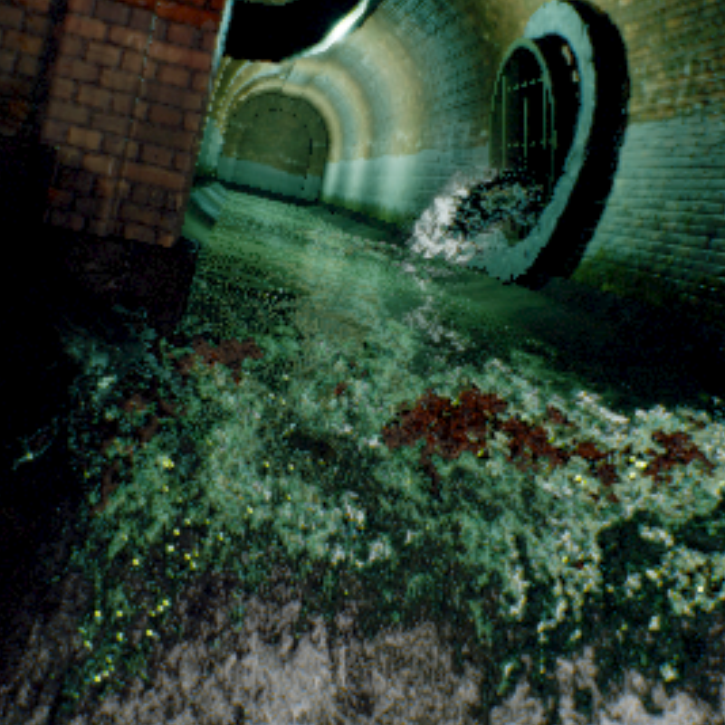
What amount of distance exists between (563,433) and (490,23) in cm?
927

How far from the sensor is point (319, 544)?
2.26m

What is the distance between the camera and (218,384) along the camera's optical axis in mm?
3504

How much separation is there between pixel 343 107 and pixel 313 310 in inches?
935

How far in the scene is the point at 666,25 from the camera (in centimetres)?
780

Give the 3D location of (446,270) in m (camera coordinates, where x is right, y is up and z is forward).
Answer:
(1.21, 1.40, 12.54)

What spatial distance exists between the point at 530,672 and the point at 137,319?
2223 millimetres

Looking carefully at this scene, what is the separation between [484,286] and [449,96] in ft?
21.4

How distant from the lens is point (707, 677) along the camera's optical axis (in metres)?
2.86

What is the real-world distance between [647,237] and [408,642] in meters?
6.00

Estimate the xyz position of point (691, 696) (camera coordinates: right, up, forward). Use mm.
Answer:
(973, -970, 2753)

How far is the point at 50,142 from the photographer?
3.67 m

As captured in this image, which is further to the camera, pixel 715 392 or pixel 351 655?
pixel 715 392

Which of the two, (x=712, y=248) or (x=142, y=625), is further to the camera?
(x=712, y=248)

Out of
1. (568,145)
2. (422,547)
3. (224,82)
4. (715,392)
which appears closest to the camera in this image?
(422,547)

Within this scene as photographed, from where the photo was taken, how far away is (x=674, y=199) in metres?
7.39

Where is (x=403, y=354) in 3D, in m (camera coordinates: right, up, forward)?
(0.29, 0.10, 6.34)

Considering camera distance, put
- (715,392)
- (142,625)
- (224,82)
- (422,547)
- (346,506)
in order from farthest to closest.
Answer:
(224,82), (715,392), (422,547), (346,506), (142,625)

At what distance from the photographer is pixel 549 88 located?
9182 mm

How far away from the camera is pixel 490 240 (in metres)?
11.3

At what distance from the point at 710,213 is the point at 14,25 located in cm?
538

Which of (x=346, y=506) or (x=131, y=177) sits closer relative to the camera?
(x=346, y=506)

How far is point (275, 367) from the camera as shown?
4.17 meters
